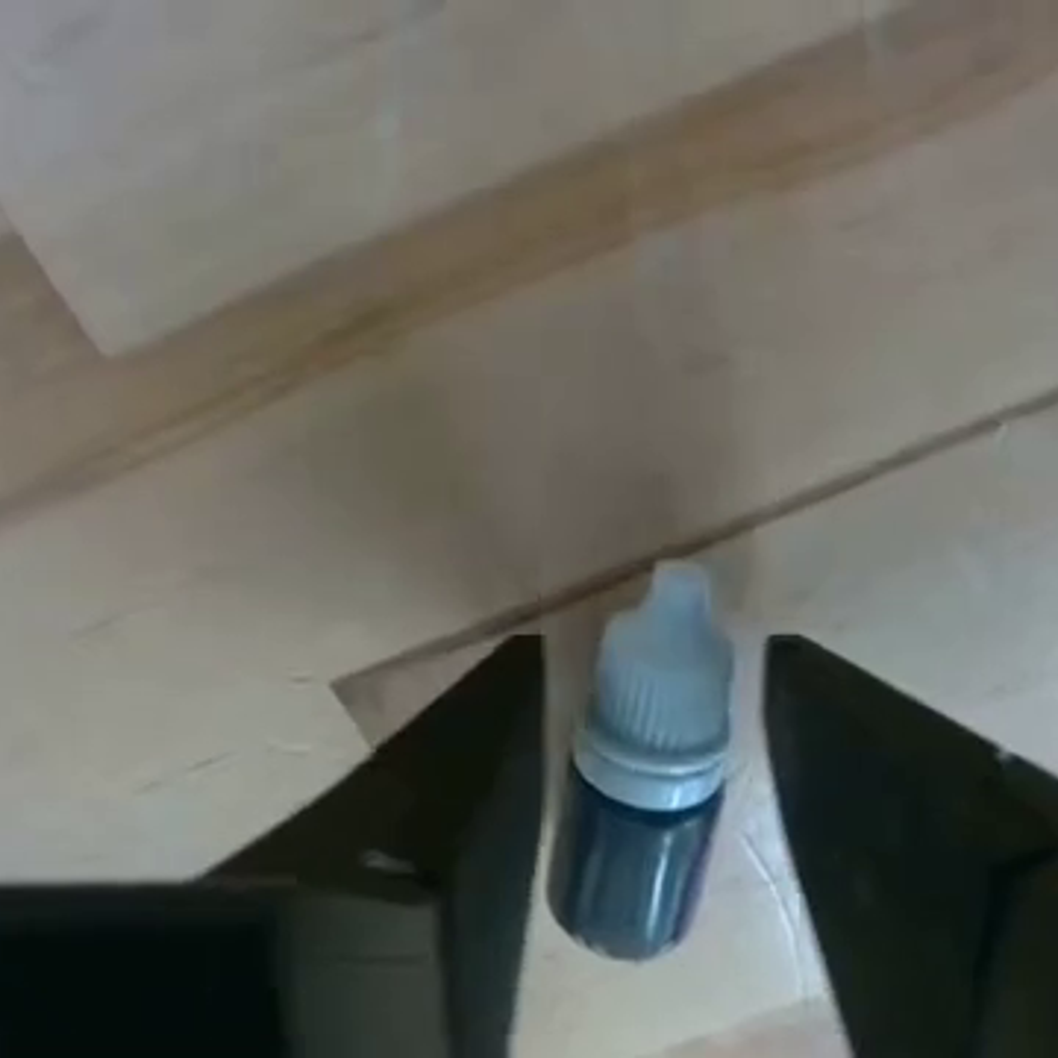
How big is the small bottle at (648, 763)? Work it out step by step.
Real span ≈ 4.6 cm
Edge pixels: (613, 957), (685, 564)
Span in pixels = √((685 - 613)² + (957 - 564)²) = 400 px
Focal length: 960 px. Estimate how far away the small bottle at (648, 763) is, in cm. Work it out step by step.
Distance from the camera = focal length × real span / span in pixels = 960 × 4.6 / 400 = 11.0 cm
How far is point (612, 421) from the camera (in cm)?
10.1
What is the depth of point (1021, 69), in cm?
8.9
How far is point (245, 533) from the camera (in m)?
0.10
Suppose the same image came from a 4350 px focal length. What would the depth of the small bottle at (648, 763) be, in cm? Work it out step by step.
Distance from the camera = focal length × real span / span in pixels = 4350 × 4.6 / 400 = 50.0 cm
